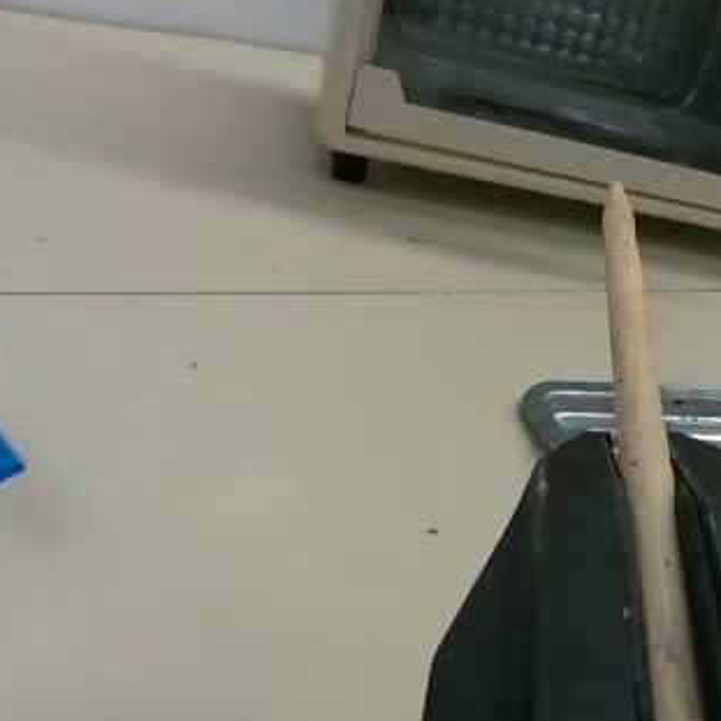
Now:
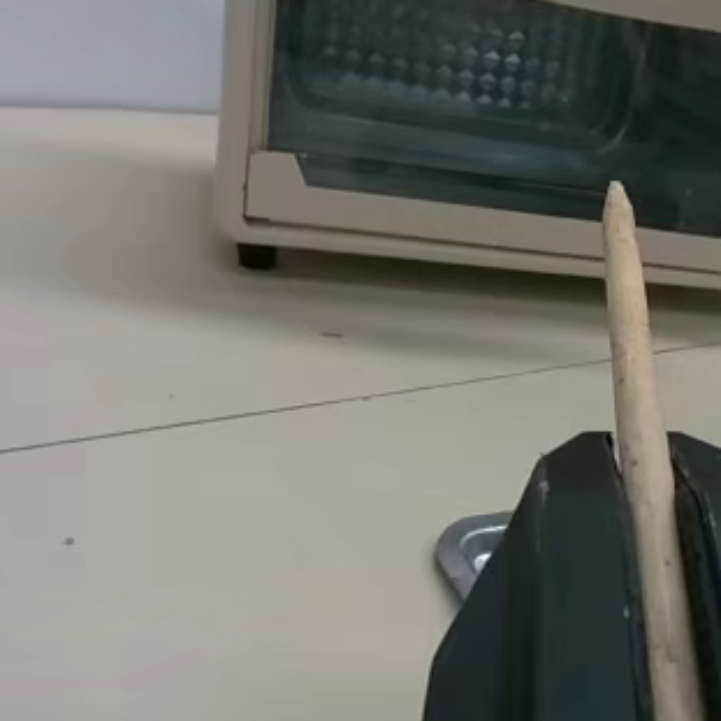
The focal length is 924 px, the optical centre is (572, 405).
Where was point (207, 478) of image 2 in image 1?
[309, 336]
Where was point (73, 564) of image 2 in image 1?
[196, 384]
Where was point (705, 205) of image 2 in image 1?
out of view
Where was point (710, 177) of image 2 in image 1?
out of view
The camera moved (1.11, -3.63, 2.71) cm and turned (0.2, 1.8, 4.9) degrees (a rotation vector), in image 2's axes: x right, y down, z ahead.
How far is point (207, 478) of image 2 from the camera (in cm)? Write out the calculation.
Match in image 1: (309, 336)
Lens distortion: small
With the camera's turn undone = (309, 336) rotated by (-0.2, -1.8, -4.9) degrees = (273, 363)
Shift in y = 363 - 478 = -115 px
Pixels from centre = 363 - 405 = -42 px
Depth = (focal length · move down - pixels from centre · move ahead) / shift = (924 · (-3.63) - (-42) · 2.71) / (-115) = (-3354.12 - (-113.82)) / (-115) = -3240.3 / (-115) = 28.2 cm
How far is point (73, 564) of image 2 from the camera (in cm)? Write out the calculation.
Match in image 1: (196, 384)
Lens distortion: too large to triangulate
Depth by eye ≈ 23.3 cm
